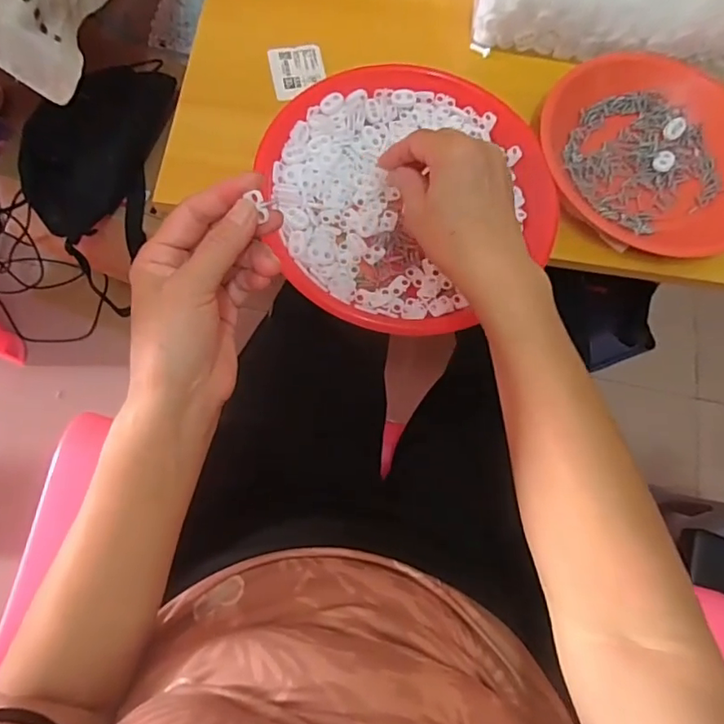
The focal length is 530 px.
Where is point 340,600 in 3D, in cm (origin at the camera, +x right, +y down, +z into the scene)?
(-1.7, 15.3, 35.6)

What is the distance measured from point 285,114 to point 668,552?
1.320ft

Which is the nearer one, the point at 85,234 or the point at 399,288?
the point at 399,288

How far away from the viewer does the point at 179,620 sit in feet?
1.20

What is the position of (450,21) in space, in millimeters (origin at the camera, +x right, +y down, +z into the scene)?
(82, -331, 514)

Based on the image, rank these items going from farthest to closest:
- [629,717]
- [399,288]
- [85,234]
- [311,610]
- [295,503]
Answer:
1. [85,234]
2. [295,503]
3. [399,288]
4. [311,610]
5. [629,717]

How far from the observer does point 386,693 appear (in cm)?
30.0

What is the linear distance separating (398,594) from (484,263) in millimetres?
223

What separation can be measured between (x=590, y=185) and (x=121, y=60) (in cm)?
93.1

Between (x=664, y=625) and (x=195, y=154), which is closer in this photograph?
(x=664, y=625)

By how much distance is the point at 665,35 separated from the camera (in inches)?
18.79

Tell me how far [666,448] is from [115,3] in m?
1.23

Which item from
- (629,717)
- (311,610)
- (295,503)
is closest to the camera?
(629,717)

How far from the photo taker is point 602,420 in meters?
0.33

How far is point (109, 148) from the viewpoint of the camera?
64.3cm

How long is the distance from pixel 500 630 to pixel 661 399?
69.8 cm

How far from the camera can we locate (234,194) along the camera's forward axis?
0.28 meters

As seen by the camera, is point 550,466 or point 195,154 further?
point 195,154

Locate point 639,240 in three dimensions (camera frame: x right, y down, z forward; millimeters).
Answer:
(218, -100, 455)

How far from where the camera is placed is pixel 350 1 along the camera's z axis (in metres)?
0.52

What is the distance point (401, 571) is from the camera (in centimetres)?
38.5

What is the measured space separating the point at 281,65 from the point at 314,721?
49.1 cm

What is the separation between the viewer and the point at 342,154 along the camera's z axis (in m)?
0.44
